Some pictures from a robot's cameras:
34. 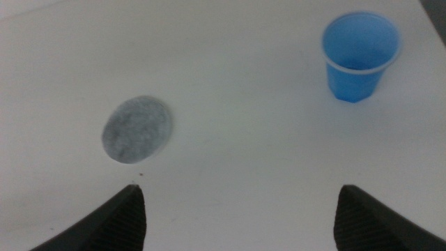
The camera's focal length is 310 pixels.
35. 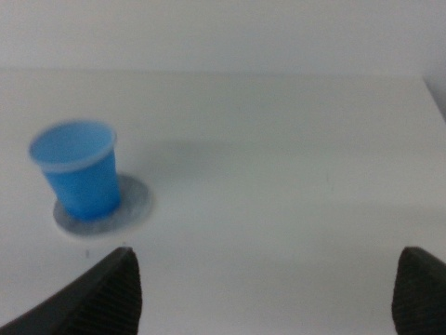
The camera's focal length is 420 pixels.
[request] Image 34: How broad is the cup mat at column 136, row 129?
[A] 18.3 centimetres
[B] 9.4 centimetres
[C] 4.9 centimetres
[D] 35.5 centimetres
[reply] [B] 9.4 centimetres
